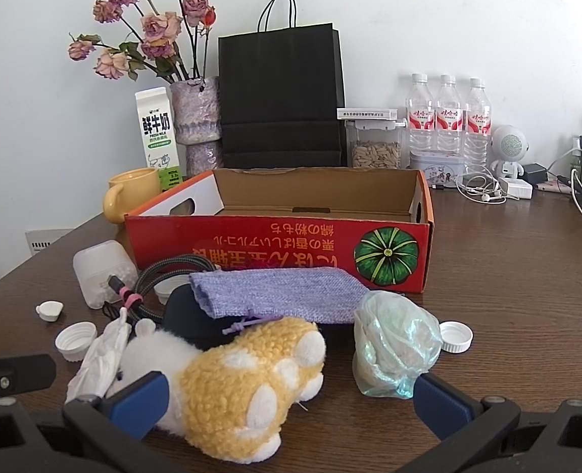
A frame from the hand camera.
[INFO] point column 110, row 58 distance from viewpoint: 65.3 centimeters
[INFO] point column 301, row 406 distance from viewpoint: 22.4 centimeters
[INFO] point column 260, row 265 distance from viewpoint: 37.0 centimeters
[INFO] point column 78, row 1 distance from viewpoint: 83.1 centimeters
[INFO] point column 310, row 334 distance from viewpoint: 21.0 centimeters
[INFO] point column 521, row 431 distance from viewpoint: 7.0 centimeters
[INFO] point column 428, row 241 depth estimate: 31.6 centimeters
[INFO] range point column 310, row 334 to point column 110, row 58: 72.9 centimeters
